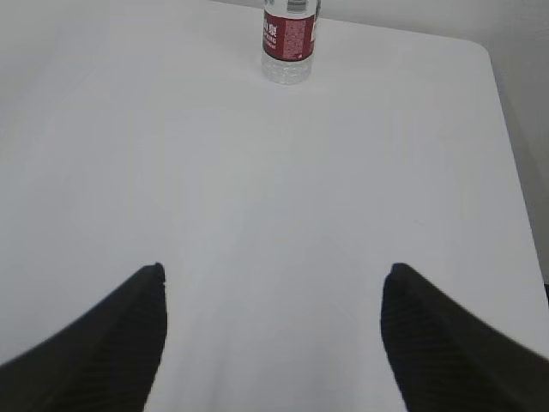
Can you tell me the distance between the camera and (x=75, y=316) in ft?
1.064

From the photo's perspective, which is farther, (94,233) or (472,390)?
(94,233)

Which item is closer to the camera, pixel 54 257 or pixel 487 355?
pixel 487 355

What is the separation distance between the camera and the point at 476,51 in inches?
23.55

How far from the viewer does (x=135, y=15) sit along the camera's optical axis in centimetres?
59.1

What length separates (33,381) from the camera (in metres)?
0.065

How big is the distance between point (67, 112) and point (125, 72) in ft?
0.293

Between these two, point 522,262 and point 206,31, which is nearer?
point 522,262

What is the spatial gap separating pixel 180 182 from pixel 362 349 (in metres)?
0.226

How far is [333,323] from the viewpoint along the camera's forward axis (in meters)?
0.336

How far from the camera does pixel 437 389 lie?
0.087 m

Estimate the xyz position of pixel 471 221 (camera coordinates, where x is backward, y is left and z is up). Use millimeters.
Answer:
(-410, -189, -29)

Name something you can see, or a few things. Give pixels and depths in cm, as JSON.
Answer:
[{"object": "bottle", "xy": [290, 44], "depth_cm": 47.9}]

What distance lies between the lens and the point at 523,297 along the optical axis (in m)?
0.362

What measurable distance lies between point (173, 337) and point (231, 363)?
4.8 cm

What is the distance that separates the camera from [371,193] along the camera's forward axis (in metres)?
0.423

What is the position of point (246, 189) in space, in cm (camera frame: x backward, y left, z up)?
(-41.6, 2.9, 0.1)

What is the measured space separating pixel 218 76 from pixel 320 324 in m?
0.328
